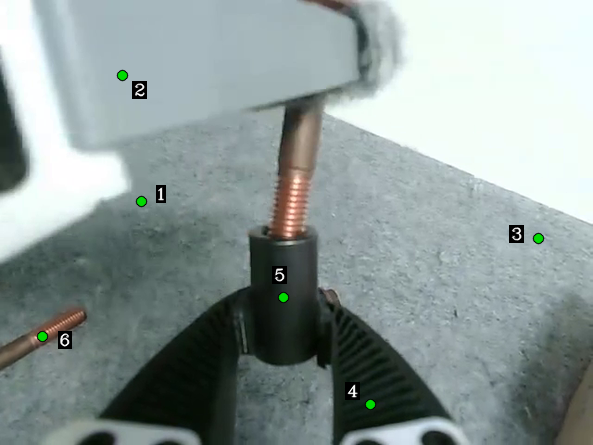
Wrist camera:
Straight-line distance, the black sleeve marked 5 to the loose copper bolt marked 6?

17.7 centimeters.

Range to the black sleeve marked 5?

11.2 centimeters.

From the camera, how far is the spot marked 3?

37.3 centimeters.

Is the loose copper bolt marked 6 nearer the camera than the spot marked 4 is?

No.

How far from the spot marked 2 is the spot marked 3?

39.2 centimeters.

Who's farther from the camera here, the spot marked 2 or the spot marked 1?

The spot marked 1.

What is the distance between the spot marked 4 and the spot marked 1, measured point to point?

29.1 centimeters.

